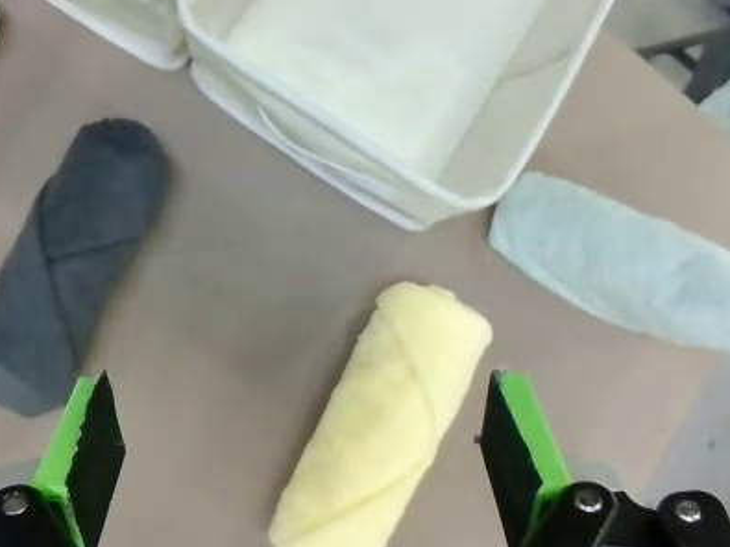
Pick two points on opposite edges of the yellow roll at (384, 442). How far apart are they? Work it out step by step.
Physical size ≈ 8.1 cm
Edge pixels: (322, 412), (429, 464)
Apparent size = √((429 - 322)² + (464 - 412)²) = 119 px
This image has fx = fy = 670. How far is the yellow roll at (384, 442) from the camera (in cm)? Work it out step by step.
Distance = focal length × physical size / apparent size = 670 × 8.1 / 119 = 45.6 cm
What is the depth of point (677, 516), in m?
0.09
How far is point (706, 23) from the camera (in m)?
1.51
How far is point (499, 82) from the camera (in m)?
0.51
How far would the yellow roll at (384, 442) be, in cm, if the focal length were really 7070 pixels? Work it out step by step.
Distance = focal length × physical size / apparent size = 7070 × 8.1 / 119 = 481.2 cm
